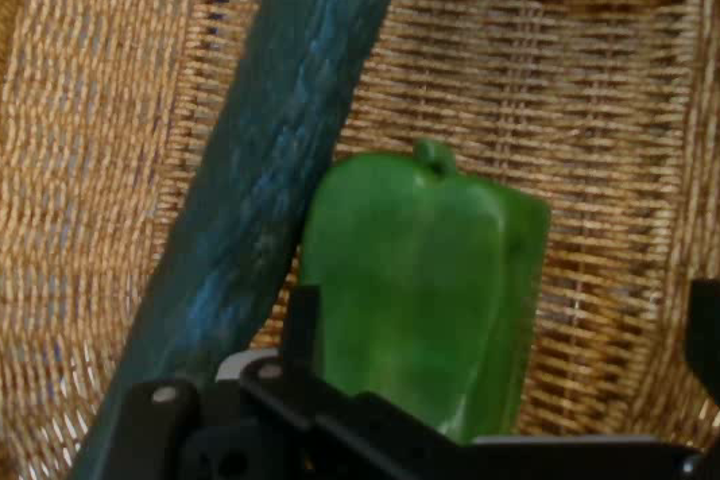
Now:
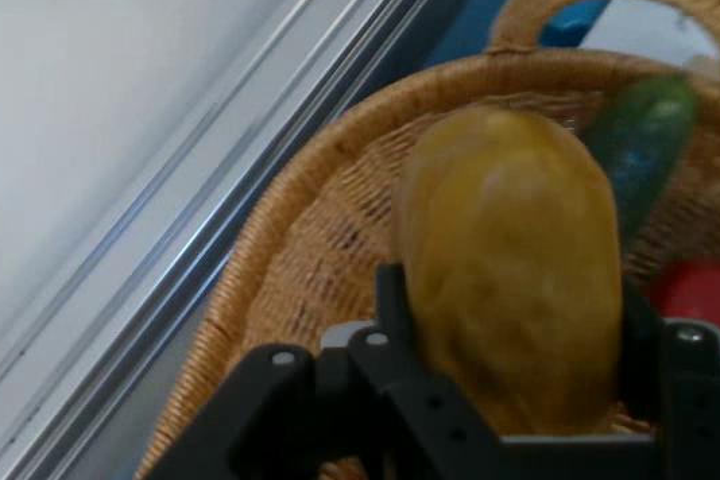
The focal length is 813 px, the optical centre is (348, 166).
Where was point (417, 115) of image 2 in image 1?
out of view
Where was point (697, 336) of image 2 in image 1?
on the gripper
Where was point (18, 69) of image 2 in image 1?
out of view
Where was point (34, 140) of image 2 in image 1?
out of view
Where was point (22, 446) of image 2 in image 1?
out of view
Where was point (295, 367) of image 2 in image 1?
on the gripper
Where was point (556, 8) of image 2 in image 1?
out of view
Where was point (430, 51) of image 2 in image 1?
out of view
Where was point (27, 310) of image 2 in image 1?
out of view
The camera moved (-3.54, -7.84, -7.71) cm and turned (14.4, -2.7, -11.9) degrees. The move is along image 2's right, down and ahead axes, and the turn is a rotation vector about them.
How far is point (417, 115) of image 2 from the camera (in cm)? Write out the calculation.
In image 1: out of view, so can't triangulate
Depth: about 37.2 cm
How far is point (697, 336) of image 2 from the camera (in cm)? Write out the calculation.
In image 1: it moves with the camera, so can't triangulate
Depth: about 14.0 cm
